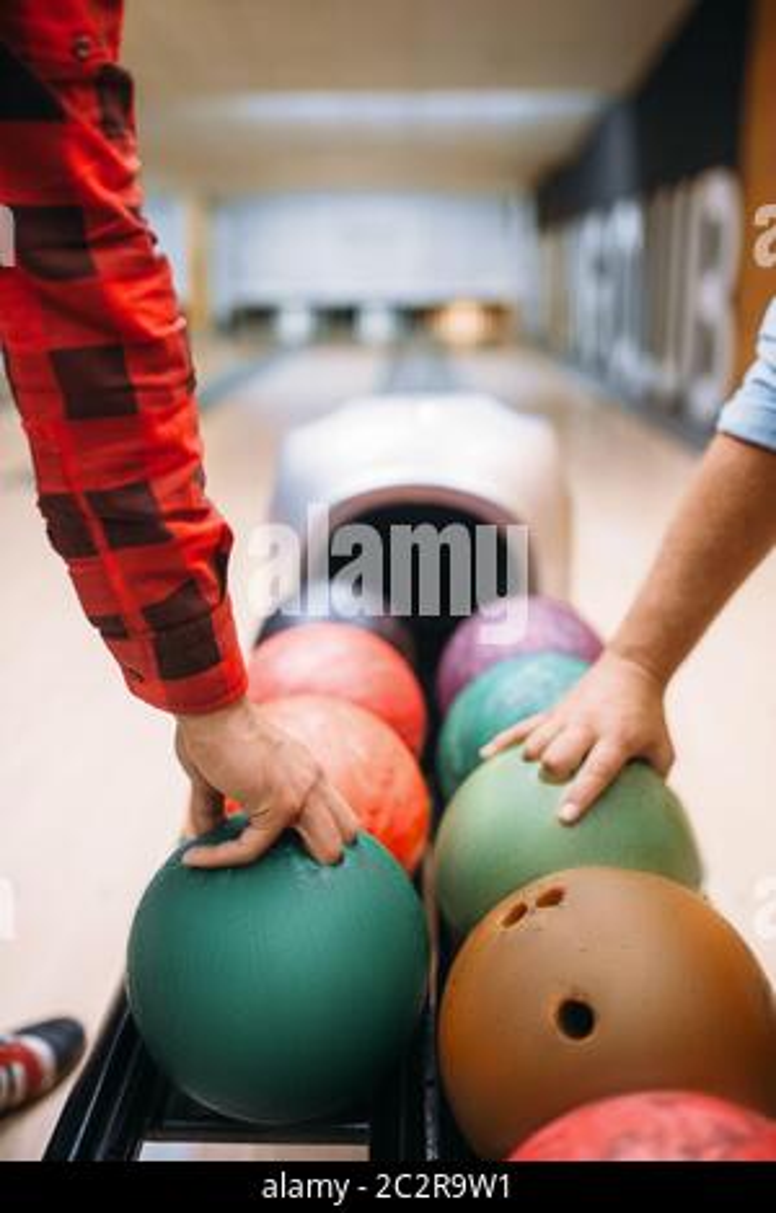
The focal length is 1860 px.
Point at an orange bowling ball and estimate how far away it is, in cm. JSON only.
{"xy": [363, 769], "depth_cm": 184.0}
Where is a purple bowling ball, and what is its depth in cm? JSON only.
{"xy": [513, 642], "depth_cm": 222.3}
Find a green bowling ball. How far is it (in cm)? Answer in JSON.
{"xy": [278, 978], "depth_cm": 150.0}
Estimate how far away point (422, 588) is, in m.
2.475
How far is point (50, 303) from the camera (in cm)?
123.0
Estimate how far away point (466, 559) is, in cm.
248.7
